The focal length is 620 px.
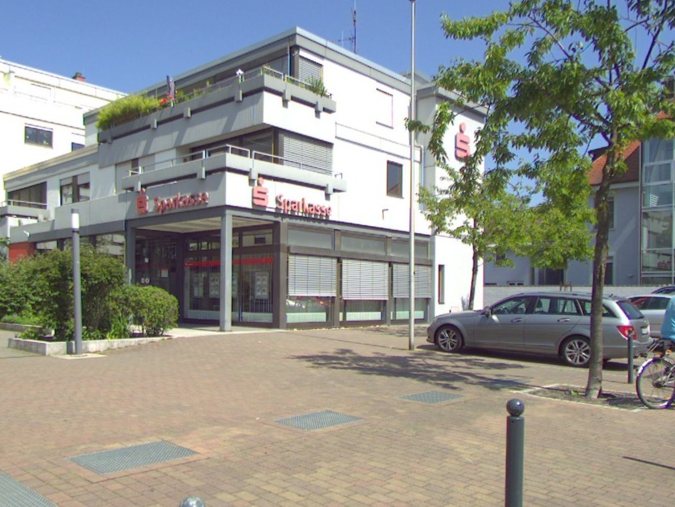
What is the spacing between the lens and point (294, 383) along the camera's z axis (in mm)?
9356

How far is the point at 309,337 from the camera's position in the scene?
53.4 ft

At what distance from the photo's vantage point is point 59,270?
13162 mm

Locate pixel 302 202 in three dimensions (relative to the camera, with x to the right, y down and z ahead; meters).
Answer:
(-1.15, -1.54, 19.87)

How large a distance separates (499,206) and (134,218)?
1165 centimetres

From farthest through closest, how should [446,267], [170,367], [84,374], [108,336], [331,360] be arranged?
[446,267]
[108,336]
[331,360]
[170,367]
[84,374]

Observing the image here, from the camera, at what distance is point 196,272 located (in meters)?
22.8

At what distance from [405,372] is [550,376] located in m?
2.50

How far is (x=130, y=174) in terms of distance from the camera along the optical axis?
78.8ft

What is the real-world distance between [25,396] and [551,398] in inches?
274

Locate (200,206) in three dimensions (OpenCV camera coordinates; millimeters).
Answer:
(-4051, -1348, 18051)

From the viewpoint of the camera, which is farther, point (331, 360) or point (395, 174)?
point (395, 174)

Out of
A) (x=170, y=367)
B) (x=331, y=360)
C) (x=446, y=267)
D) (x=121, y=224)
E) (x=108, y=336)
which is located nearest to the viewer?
(x=170, y=367)

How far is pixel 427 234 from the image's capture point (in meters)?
26.0

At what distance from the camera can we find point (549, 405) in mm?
8473

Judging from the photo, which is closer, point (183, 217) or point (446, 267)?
point (183, 217)

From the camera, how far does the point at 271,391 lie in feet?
27.6

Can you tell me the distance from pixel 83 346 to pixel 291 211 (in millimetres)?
8199

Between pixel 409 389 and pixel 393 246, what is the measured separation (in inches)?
587

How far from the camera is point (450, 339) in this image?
48.2ft

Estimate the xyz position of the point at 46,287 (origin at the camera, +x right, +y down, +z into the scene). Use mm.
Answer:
(-6467, 698, 13101)

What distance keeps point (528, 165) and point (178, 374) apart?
297 inches

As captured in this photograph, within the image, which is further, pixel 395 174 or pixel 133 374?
pixel 395 174
